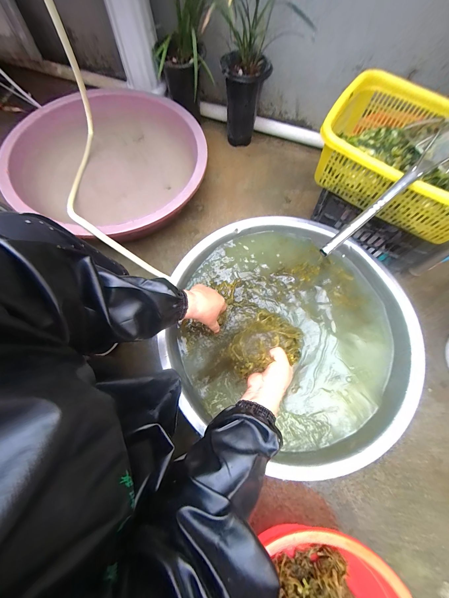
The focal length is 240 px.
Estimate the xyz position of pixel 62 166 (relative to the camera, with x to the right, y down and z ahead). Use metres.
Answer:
(-0.606, -0.495, 0.890)

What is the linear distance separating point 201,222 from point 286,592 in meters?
1.03

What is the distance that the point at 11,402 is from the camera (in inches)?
5.88

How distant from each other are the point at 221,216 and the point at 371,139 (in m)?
0.53

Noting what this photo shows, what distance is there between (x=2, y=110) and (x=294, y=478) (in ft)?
5.46

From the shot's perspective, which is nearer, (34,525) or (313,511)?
(34,525)

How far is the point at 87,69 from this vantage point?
3.735 ft

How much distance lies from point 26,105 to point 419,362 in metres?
1.67

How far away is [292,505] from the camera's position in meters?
0.62

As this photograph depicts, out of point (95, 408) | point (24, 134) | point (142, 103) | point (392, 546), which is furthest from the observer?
point (142, 103)

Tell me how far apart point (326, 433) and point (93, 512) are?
0.55 m

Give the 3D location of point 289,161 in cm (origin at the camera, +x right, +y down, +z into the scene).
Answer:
(27.9, -59.1, 102.5)

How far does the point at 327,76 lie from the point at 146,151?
736mm

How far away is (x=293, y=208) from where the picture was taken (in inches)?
37.81

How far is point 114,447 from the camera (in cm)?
22.7

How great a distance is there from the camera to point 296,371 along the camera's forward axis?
631 mm

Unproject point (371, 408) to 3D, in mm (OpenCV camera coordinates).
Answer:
(364, 272, 591)

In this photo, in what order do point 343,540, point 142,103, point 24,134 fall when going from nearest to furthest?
point 343,540 < point 24,134 < point 142,103

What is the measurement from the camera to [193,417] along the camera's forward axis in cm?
54.1

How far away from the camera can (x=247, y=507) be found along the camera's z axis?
0.930ft

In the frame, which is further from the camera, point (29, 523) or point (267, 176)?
point (267, 176)

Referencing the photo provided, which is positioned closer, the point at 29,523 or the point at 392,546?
the point at 29,523

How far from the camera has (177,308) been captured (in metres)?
0.42
